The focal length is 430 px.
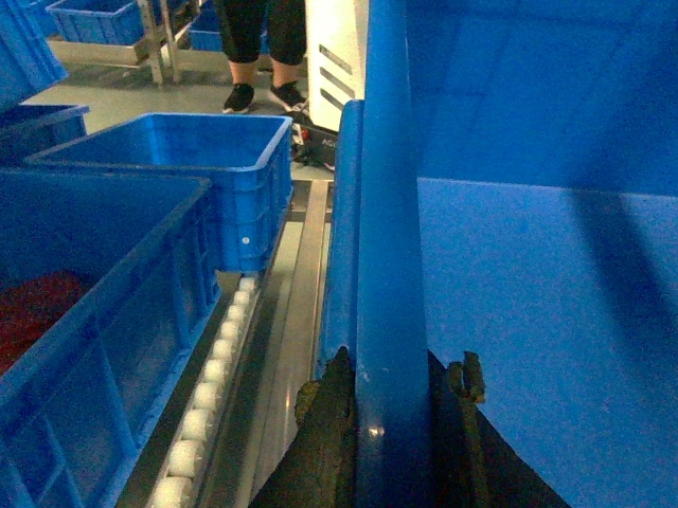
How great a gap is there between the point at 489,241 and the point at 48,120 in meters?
0.901

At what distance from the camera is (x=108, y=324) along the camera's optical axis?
0.315 metres

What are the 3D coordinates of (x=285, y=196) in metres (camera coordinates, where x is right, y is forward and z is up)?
(-0.132, 0.880, 0.139)

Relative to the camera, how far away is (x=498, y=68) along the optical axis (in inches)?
9.93

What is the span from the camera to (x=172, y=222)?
0.418 meters

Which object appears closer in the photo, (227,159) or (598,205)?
(598,205)

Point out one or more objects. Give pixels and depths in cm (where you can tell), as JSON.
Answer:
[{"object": "white machine", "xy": [340, 48]}, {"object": "blue box", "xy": [95, 318], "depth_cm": 29.3}]

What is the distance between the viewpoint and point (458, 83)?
264 millimetres

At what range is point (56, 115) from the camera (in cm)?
84.7

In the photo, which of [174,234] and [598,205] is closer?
[598,205]

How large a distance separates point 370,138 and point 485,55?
16.4 cm

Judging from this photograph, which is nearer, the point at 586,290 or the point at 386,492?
the point at 386,492

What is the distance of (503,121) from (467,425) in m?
0.250

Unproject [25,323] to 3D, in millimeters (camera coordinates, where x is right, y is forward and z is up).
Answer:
(-376, 495, -69)

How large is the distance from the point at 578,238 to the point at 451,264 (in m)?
0.091

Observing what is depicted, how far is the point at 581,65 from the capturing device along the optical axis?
9.93 inches

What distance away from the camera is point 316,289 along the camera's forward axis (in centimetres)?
60.9

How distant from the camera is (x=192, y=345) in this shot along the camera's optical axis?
19.13 inches
